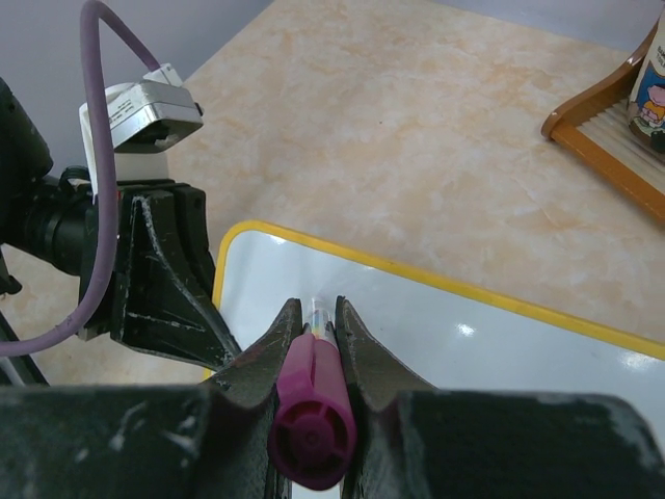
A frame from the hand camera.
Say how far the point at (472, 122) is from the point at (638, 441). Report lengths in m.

Approximately 0.486 metres

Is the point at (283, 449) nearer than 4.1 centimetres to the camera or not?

No

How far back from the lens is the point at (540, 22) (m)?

Approximately 0.517 metres

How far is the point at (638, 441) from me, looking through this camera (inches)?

Approximately 1.3 inches

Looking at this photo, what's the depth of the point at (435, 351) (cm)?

Approximately 20.5 centimetres

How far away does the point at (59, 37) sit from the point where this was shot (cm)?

Approximately 53.0 centimetres

